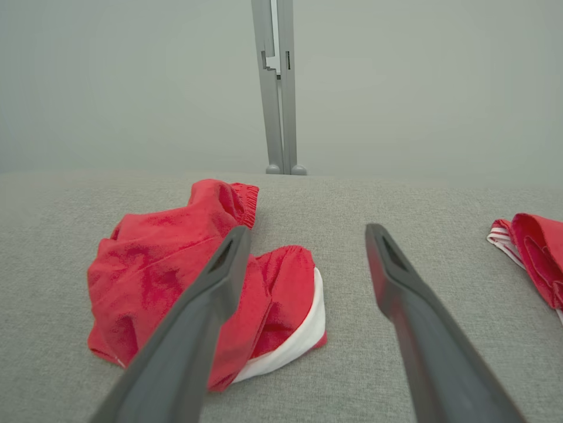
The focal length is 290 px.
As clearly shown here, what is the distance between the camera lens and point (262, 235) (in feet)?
1.031

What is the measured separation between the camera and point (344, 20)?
0.544 meters

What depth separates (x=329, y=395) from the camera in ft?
0.614

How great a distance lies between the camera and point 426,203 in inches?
13.99

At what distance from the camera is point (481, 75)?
54.5cm

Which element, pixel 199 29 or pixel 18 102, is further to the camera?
pixel 18 102

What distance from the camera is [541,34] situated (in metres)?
0.486

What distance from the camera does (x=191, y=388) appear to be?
63 mm

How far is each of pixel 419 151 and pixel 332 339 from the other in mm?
576

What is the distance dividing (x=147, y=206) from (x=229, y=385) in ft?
0.847

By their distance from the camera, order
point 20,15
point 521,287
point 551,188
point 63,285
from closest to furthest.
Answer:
1. point 521,287
2. point 63,285
3. point 551,188
4. point 20,15

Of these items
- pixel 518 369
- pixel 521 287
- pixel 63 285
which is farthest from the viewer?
pixel 63 285

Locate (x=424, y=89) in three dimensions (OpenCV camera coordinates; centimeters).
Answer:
(29.9, -25.4, 58.2)

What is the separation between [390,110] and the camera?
61.9 cm

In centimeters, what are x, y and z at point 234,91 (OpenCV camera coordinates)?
(-10.6, -27.4, 66.3)

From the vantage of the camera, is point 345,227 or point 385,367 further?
point 345,227

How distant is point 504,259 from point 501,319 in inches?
3.03

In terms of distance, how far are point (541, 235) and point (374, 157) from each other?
47.6cm

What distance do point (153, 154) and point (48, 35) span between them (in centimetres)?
34.6

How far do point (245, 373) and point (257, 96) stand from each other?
0.596 meters

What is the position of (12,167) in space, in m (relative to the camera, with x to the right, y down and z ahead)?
(-0.859, -0.139, 0.935)

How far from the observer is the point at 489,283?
0.809 feet

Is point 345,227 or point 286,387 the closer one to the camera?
point 286,387
